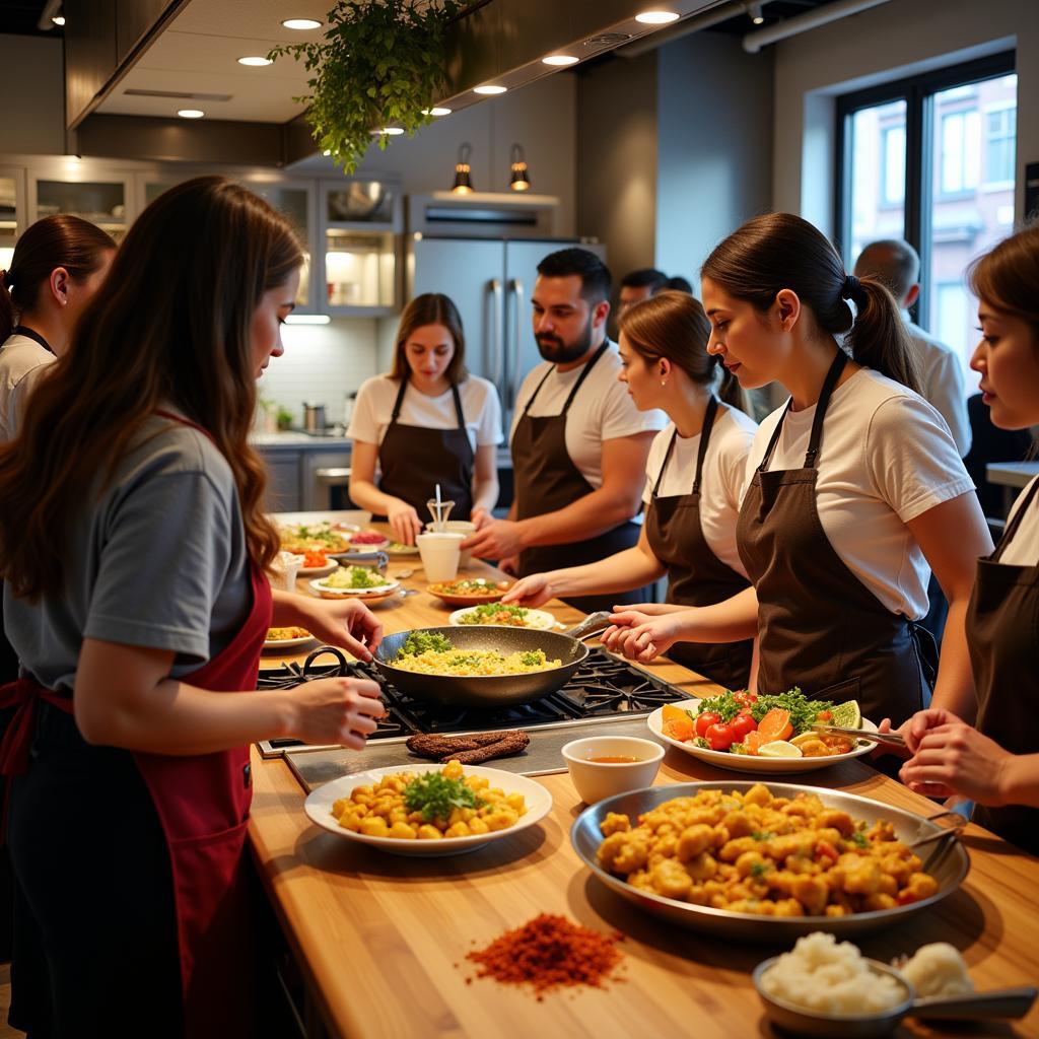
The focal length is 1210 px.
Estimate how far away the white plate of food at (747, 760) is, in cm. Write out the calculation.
Edge pixels: (647, 726), (874, 747)
Physical span ≈ 35.4 cm
Span in pixels = √((874 - 647)² + (747 - 726)²) = 228 px
Distance = focal length × physical span / span in pixels = 1210 × 35.4 / 228 = 187.9 cm
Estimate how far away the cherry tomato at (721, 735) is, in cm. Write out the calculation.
Edge pixels: (704, 737), (735, 737)
Physical span ≈ 4.7 cm
Span in pixels = 735 - 704 = 31 px
Distance = focal length × physical span / span in pixels = 1210 × 4.7 / 31 = 183.5 cm
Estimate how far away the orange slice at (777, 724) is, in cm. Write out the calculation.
Edge pixels: (757, 728), (793, 728)
Physical span ≈ 5.7 cm
Span in pixels = 793 - 757 = 36 px
Distance = focal length × physical span / span in pixels = 1210 × 5.7 / 36 = 191.6 cm
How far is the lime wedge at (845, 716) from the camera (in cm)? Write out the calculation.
Edge pixels: (830, 724), (861, 724)
Physical span ≈ 5.1 cm
Span in pixels = 861 - 830 = 31 px
Distance = focal length × physical span / span in pixels = 1210 × 5.1 / 31 = 199.1 cm
